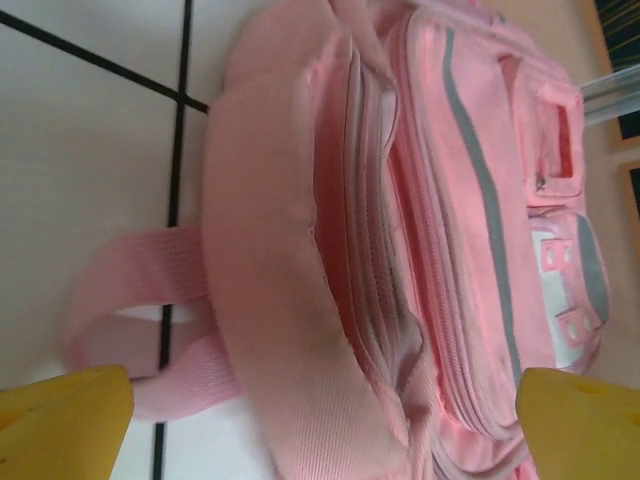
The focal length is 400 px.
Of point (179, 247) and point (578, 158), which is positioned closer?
point (179, 247)

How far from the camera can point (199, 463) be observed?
0.13 m

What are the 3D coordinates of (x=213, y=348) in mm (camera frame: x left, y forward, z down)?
(33, 126, 34)

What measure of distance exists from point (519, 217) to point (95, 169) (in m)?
0.24

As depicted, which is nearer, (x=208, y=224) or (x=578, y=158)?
(x=208, y=224)

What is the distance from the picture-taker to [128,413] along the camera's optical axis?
0.306 feet

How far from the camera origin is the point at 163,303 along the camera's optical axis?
12.3cm

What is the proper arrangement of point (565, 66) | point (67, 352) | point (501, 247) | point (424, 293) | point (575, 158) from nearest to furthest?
point (67, 352) → point (424, 293) → point (501, 247) → point (575, 158) → point (565, 66)

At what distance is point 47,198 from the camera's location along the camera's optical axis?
0.352ft

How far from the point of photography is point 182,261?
0.419 feet

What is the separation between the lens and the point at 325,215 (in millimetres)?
122

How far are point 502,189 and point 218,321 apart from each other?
0.20 meters

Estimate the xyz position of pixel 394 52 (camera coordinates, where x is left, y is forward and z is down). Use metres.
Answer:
(-0.034, 0.175, -0.085)

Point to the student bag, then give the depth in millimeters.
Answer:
(270, 250), 111 millimeters

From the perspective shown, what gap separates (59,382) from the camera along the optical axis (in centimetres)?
8.0

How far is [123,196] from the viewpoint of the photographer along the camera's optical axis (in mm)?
123

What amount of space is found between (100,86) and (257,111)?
5.0 cm

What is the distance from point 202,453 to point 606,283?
40.2 centimetres
